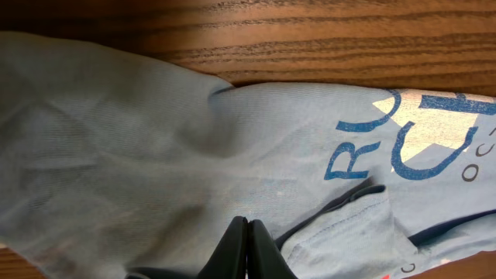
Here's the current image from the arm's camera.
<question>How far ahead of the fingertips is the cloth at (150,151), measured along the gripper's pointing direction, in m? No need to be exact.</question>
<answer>0.03 m forward.</answer>
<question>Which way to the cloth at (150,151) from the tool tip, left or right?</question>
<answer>The answer is left.</answer>
